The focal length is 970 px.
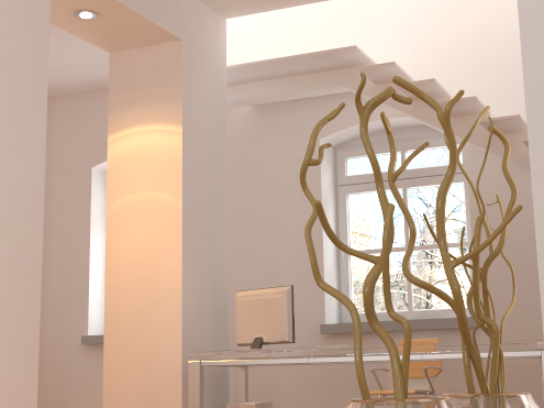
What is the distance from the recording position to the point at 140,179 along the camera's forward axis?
7.05 m

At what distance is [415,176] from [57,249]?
3593 millimetres

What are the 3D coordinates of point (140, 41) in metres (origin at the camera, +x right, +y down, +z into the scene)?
(-0.96, -1.19, 7.09)

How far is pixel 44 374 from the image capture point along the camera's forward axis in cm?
946

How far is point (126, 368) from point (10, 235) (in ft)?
6.47

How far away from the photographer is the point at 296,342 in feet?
27.7

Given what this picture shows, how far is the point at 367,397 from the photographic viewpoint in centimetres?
150

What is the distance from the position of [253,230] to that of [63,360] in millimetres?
2286

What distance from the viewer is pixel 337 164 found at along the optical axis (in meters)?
8.87

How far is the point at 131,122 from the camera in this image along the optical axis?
716cm

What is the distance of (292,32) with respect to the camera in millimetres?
8890

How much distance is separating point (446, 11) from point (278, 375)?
11.3 ft

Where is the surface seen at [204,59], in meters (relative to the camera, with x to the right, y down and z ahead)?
(-0.51, -1.09, 7.38)

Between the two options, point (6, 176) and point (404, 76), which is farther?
point (404, 76)

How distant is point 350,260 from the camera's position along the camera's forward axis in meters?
8.70

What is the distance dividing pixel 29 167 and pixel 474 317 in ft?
13.2

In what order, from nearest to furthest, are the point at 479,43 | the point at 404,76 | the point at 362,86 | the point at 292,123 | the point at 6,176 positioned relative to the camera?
the point at 362,86 < the point at 6,176 < the point at 404,76 < the point at 479,43 < the point at 292,123

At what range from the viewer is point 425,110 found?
7.53m

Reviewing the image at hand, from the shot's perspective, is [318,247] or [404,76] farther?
[318,247]

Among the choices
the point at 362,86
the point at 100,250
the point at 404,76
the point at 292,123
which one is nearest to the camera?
the point at 362,86

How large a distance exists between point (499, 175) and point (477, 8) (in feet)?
4.81

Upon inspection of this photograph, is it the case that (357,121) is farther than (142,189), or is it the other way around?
(357,121)

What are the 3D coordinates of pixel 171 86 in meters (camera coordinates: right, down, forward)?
(-0.72, -0.85, 7.06)
